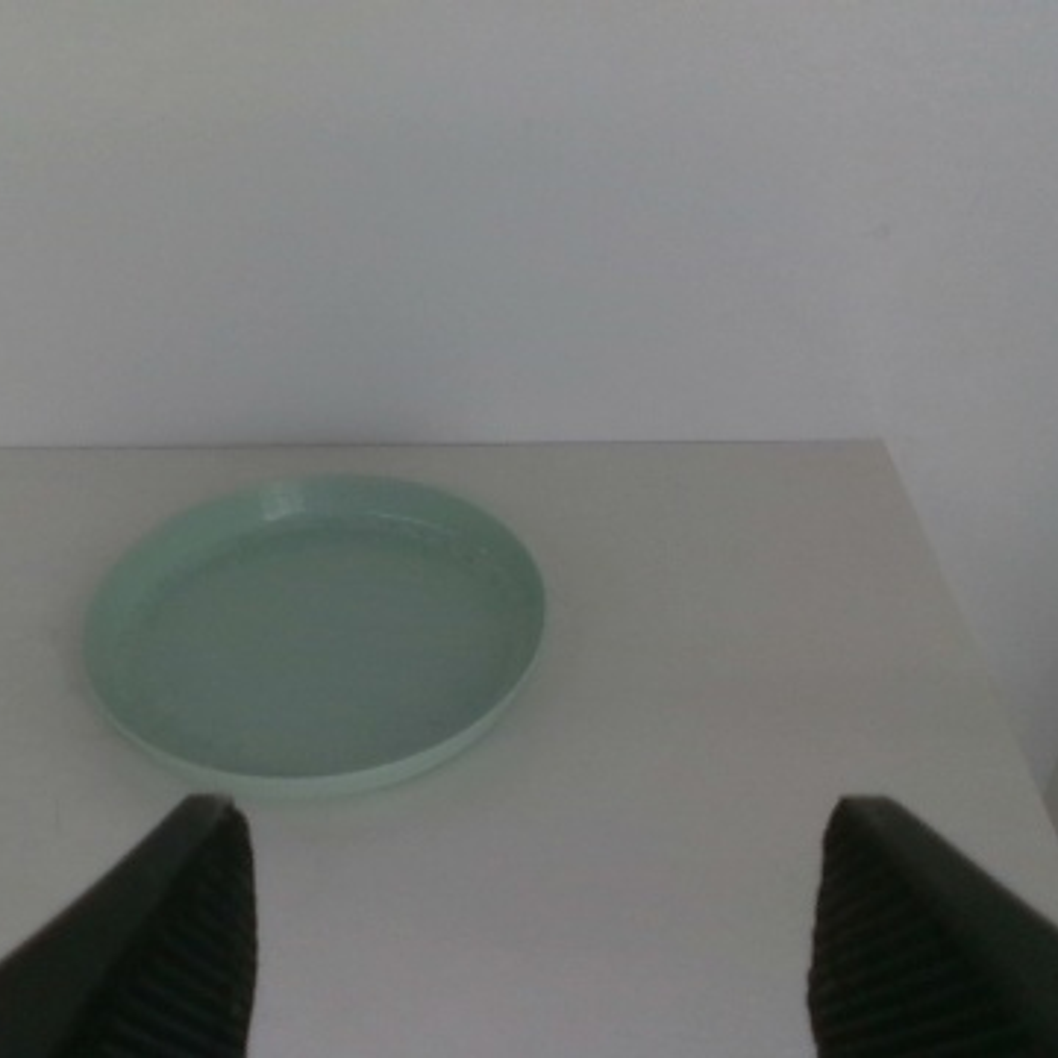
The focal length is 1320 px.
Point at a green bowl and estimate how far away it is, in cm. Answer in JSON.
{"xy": [315, 618], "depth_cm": 55.5}
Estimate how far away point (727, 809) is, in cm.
46.7
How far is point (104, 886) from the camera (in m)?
0.10
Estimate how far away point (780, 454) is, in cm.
65.2
